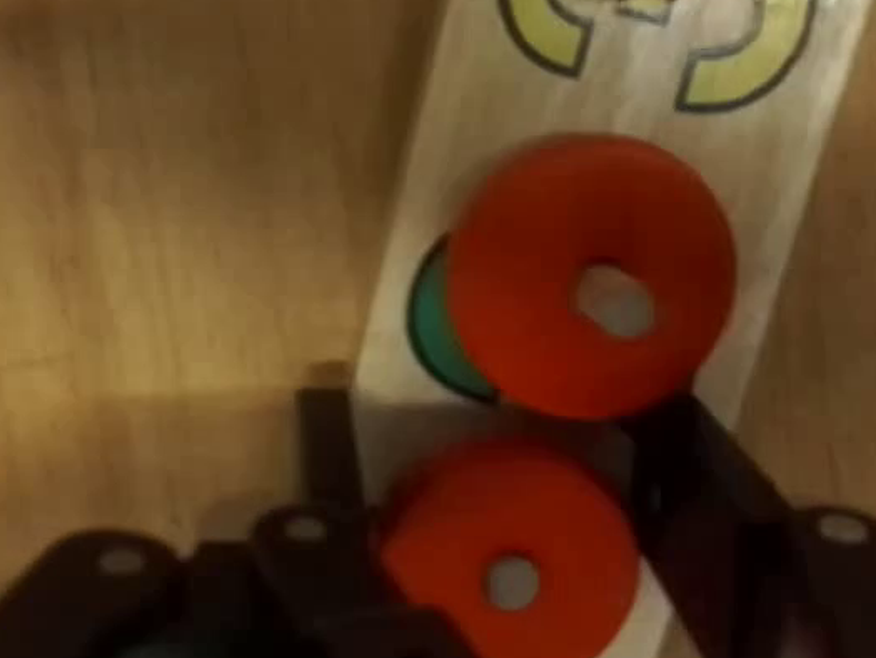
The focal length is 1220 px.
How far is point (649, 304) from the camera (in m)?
0.156
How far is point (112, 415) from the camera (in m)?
0.179
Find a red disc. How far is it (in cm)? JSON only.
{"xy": [596, 201], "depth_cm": 15.4}
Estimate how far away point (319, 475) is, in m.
0.148
